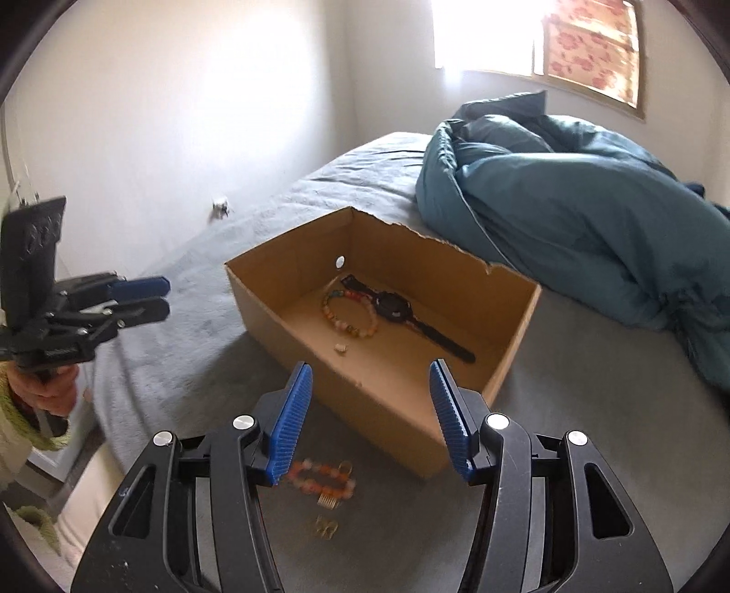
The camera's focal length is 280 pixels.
please estimate depth for the point at (x=203, y=327)
In centimetres, please.
36.2 cm.

Which of the point at (x=606, y=365) or the point at (x=201, y=426) is the shorter distance from the camera?
The point at (x=201, y=426).

The point at (x=606, y=365) and the point at (x=203, y=327): distance (centimetres)?
62.1 cm.

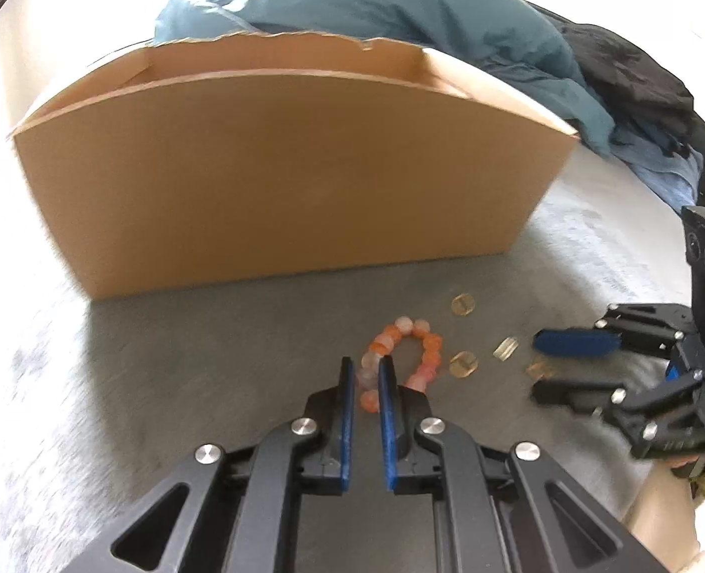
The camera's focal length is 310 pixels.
please estimate depth for the point at (x=478, y=250)
In centimetres, please.
19.9 cm.

Which of the point at (x=209, y=259) or the point at (x=391, y=320) is the shorter distance from the camera?
The point at (x=209, y=259).

The point at (x=534, y=297) and the point at (x=478, y=250): distance (centimetres)?
5.4 cm.

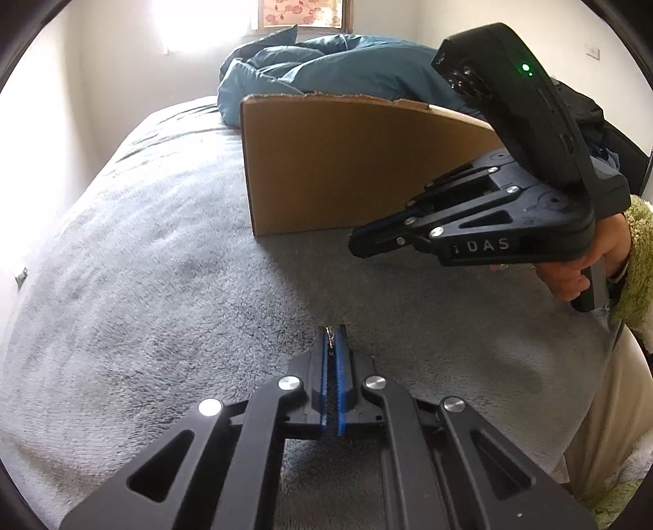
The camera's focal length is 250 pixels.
please estimate depth for the point at (x=140, y=324)
In centimetres, please.
12.9 cm.

The point at (x=511, y=421) and the point at (x=324, y=332): distance (centimetres)?
11.9 cm.

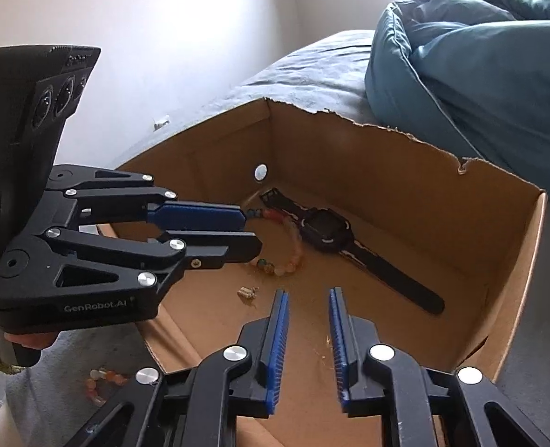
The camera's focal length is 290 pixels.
please estimate depth for the point at (x=414, y=350)
In centimetres, please.
18.6 cm.

The point at (x=234, y=171) and the point at (x=414, y=350): distance (centimetres)?
26.2 cm.

